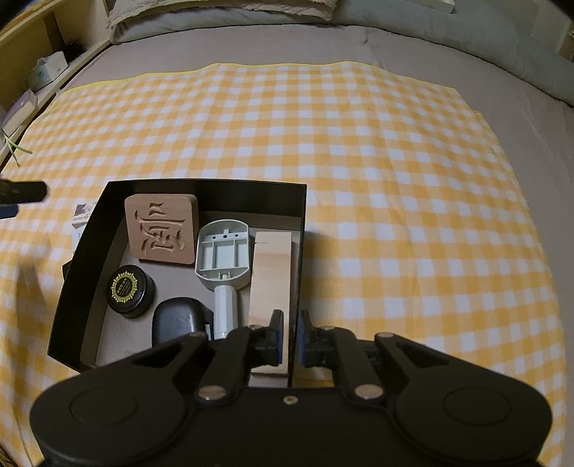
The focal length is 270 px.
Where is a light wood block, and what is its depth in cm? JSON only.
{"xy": [272, 253], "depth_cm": 23.2}
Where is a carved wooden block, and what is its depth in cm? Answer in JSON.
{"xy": [162, 222], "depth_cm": 22.2}
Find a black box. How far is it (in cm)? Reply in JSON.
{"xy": [82, 328], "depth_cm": 18.6}
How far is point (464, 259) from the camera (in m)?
0.250
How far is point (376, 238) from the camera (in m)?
0.259
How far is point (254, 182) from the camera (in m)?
0.210
